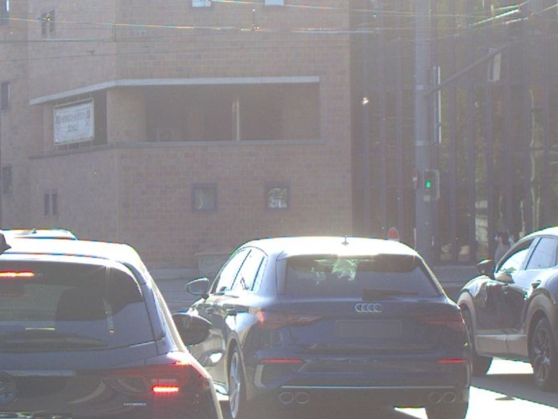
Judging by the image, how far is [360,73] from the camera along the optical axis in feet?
256

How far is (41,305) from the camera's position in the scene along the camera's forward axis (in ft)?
28.9

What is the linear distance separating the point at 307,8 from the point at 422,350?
203ft

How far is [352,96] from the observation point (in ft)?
256

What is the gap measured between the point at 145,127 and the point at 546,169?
1346 centimetres

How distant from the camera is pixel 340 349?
1678cm

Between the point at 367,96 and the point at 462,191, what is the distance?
28.4ft

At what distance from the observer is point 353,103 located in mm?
78179

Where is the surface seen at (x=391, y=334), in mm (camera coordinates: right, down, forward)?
(800, 887, 16928)

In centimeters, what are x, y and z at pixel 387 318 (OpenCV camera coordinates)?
(77, 77, 1677)

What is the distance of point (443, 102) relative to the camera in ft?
231

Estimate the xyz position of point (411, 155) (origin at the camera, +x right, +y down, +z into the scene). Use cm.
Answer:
(441, -179, 7915)

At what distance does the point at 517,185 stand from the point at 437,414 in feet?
196

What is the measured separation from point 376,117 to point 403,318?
204ft

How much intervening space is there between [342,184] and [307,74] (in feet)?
12.4

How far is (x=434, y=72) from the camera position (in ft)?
255

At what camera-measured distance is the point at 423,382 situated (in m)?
16.7

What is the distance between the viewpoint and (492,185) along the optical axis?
3027 inches
